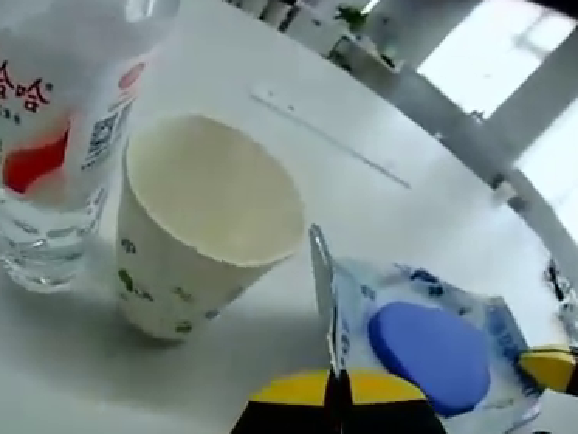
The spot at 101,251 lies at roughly 15.0 cm from the camera.
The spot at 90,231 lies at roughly 11.4 cm from the camera.
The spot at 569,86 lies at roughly 192.9 cm from the camera.
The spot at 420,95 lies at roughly 207.2 cm from the camera.
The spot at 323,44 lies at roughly 274.3 cm from the camera.
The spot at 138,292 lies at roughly 11.0 cm from the camera.
